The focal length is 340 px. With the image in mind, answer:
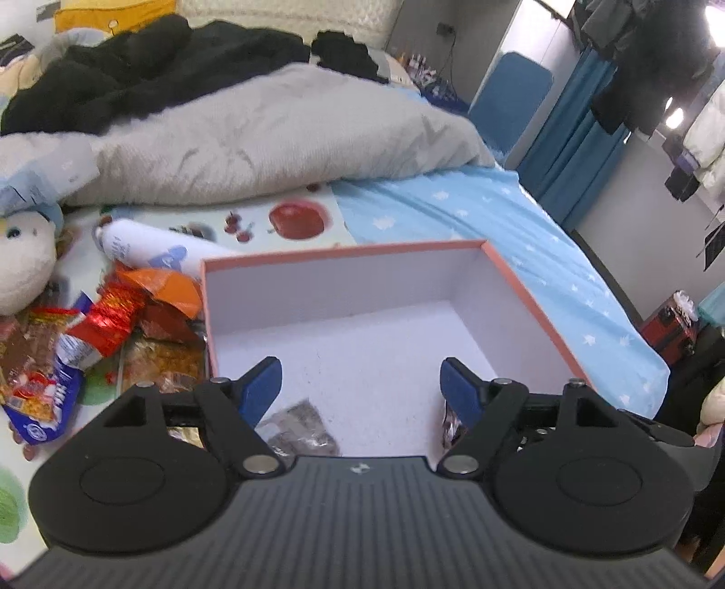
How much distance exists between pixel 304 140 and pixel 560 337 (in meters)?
0.47

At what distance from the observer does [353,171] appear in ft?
1.86

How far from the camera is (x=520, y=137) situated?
4.830 ft

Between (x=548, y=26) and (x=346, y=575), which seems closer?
(x=346, y=575)

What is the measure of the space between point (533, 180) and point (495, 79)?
961 millimetres

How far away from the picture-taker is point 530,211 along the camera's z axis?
0.79 meters

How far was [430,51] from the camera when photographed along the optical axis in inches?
67.89

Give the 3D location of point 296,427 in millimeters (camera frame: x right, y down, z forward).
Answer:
(-57, 125, 274)

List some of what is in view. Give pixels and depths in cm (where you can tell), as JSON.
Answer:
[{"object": "plush toy", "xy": [22, 258]}, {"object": "grey snack bag", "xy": [298, 428], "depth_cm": 27.3}, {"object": "grey duvet", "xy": [254, 135], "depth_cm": 50.9}, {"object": "white tube", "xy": [150, 247], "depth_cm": 33.7}]

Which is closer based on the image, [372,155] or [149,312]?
[149,312]

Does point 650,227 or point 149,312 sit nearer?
point 149,312

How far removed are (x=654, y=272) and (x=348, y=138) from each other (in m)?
2.14

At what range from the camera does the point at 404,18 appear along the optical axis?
4.946 ft

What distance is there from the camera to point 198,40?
1.870 feet

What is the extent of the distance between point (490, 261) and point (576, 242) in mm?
2134

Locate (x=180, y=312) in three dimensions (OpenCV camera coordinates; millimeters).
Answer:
(-186, 29, 312)

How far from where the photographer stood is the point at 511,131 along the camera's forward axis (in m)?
1.49

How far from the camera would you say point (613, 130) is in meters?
1.07
